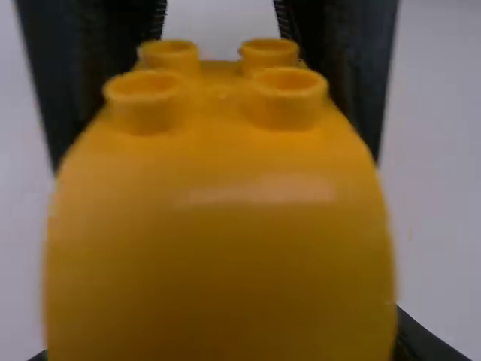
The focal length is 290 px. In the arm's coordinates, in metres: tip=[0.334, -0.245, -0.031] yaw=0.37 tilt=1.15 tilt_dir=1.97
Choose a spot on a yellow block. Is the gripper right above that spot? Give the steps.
Yellow block: at (219, 232)
Spot straight below the gripper: (248, 289)
Error right in the picture ≈ -0.001 m
Error up in the picture ≈ -0.010 m (as if seen from straight overhead; perspective puts the point's pixel above the landing spot)
Picture right, in the arm's axes = (cos(yaw), sin(yaw)) = (cos(0.37), sin(0.37)) = (0.932, 0.362)
Picture up, in the arm's axes = (-sin(yaw), cos(yaw)) = (-0.362, 0.932)
Move = error right · picture right + error up · picture up = -0.001 · (0.932, 0.362) + (-0.010) · (-0.362, 0.932) = (0.003, -0.010) m
Target = tip + move = (0.334, -0.245) + (0.003, -0.010) = (0.337, -0.255) m
Distance to move = √(0.003² + (-0.010)²) = 0.010 m
Lined up (within 0.02 m)? 0.010 < 0.02, so yes
